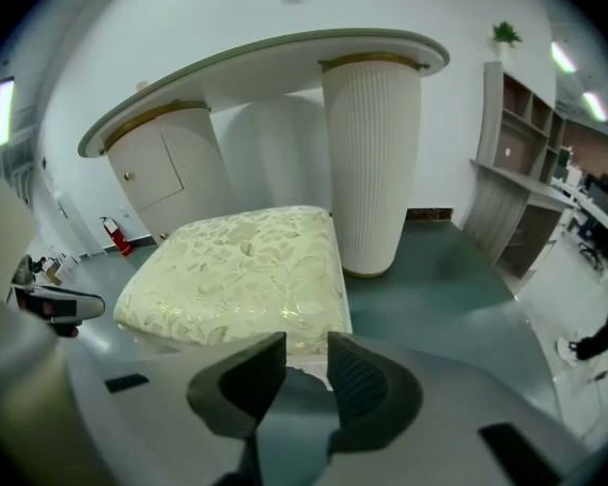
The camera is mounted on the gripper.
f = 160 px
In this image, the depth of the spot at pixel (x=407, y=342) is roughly 40.8 centimeters.
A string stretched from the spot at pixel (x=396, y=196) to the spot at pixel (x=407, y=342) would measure 45.9 centimeters.
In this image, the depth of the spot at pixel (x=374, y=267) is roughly 58.3 centimeters.
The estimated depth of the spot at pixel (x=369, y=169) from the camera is 38.2 centimeters.
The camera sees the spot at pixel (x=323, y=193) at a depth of 87.1 centimeters.
